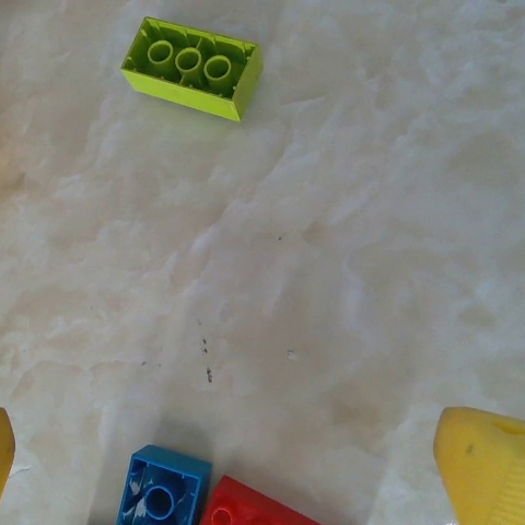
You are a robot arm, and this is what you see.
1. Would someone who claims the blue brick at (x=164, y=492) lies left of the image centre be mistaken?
no
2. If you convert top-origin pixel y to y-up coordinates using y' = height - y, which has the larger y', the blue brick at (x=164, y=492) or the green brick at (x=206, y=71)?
the green brick
